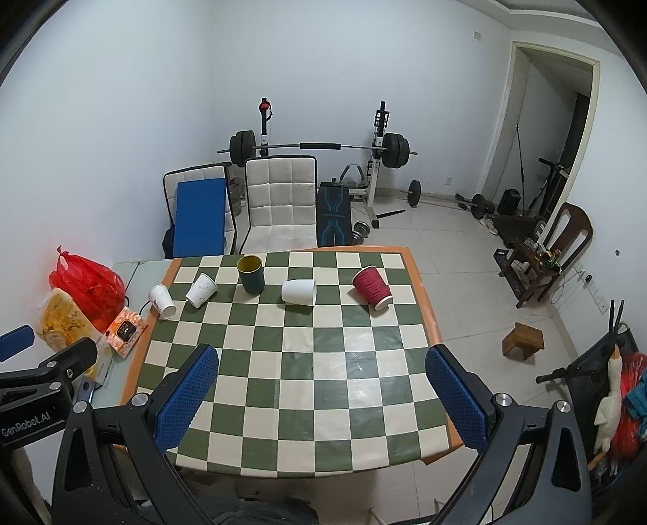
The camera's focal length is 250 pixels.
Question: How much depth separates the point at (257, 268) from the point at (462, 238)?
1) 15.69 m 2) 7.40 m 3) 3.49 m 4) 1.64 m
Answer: 4

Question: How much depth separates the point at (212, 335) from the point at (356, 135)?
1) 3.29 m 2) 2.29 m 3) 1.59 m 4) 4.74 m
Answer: 3

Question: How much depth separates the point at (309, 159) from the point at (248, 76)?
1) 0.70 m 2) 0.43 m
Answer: 2

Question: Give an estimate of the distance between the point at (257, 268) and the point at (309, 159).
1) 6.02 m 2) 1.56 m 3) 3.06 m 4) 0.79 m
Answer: 4

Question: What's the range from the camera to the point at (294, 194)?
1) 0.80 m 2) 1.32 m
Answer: 2

